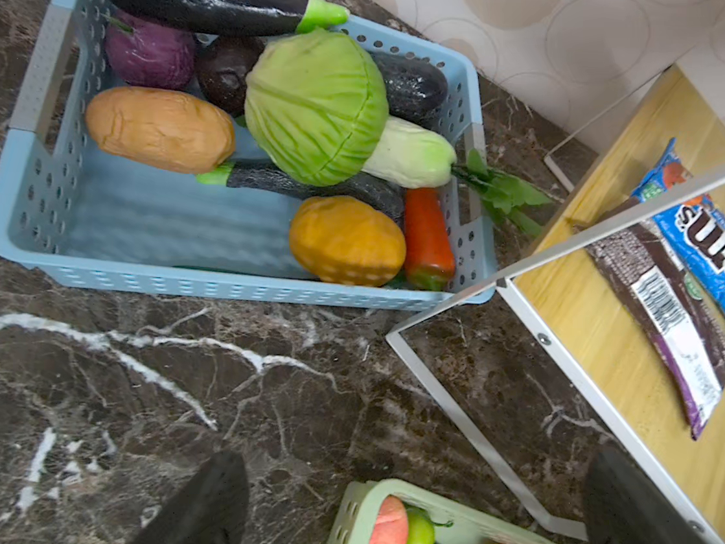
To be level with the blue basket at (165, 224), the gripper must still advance 0.223 meters.
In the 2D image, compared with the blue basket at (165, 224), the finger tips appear lower.
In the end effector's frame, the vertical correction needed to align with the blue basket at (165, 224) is 0.049 meters down.
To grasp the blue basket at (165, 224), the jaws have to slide left.
